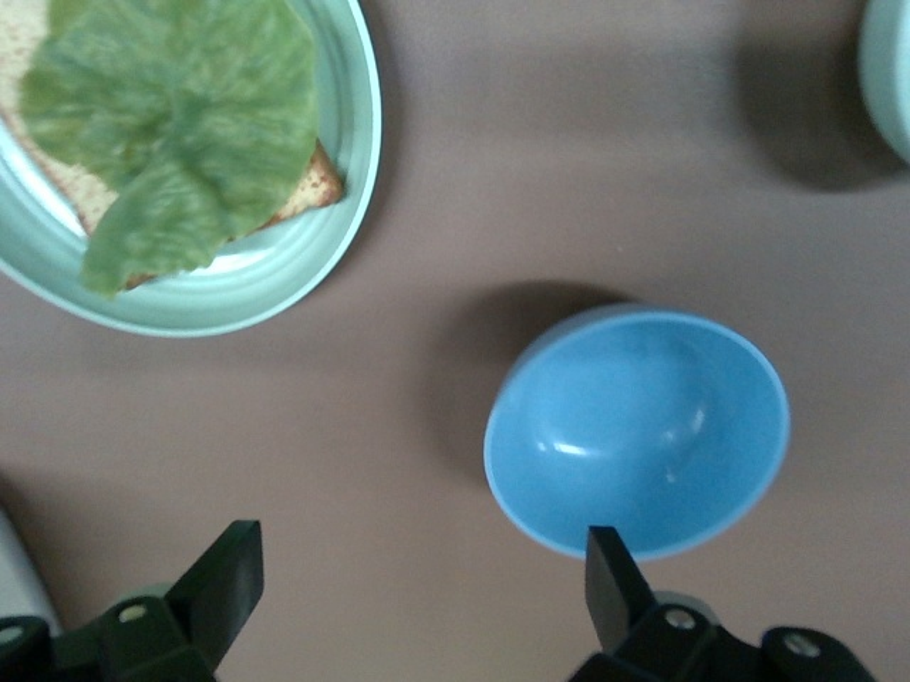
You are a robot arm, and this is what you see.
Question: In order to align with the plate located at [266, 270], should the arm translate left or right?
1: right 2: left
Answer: 2

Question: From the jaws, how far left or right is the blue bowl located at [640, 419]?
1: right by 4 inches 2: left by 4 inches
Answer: 1

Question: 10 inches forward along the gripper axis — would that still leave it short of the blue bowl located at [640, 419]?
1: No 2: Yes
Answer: 1

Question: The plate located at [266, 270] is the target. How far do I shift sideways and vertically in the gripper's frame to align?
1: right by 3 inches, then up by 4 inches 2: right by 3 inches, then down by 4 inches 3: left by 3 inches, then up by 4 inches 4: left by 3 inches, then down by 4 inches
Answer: 3

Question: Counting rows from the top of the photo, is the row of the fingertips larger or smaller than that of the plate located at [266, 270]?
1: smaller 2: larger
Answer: 2

